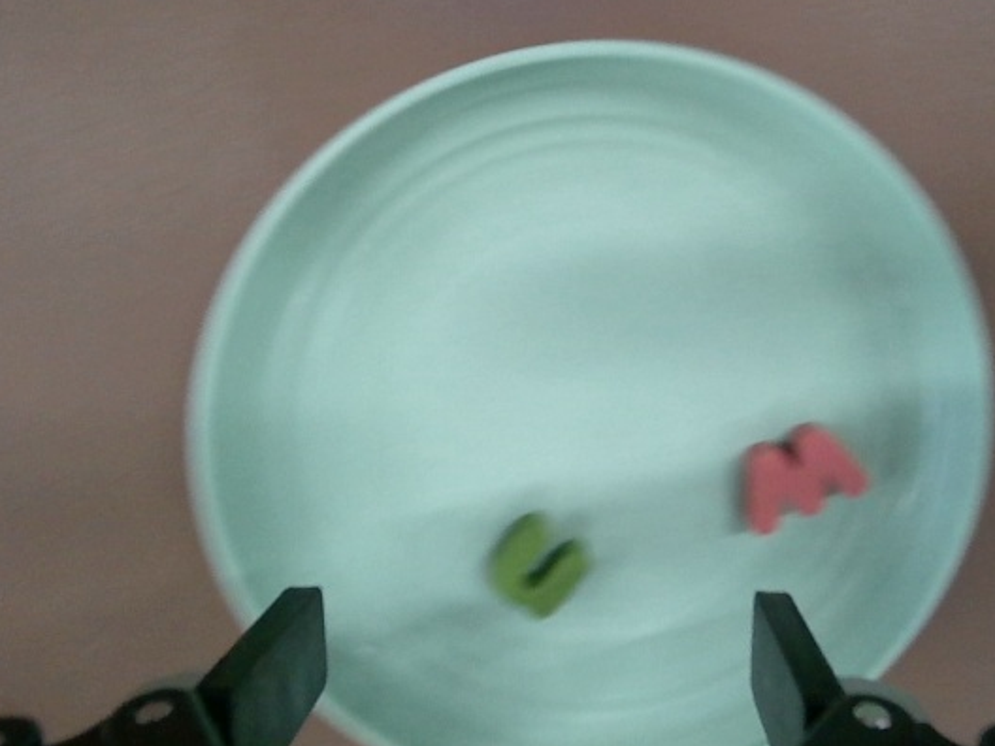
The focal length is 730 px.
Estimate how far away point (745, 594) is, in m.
0.22
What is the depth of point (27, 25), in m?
0.18
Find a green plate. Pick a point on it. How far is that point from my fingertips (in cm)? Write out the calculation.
Where the fingertips would meet: pixel (544, 609), depth: about 16.4 cm
Green plate: pixel (581, 270), depth: about 19.3 cm
Ahead = object depth - fingertip depth = 19.3 - 16.4 = 2.9 cm
Right of the fingertips: about 0.8 cm
Down from the fingertips: about -7.9 cm
Straight-line distance = sqrt(ahead^2 + right^2 + down^2) = sqrt(2.9^2 + 0.8^2 + (-7.9)^2) = 8.5 cm
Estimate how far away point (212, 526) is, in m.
0.17
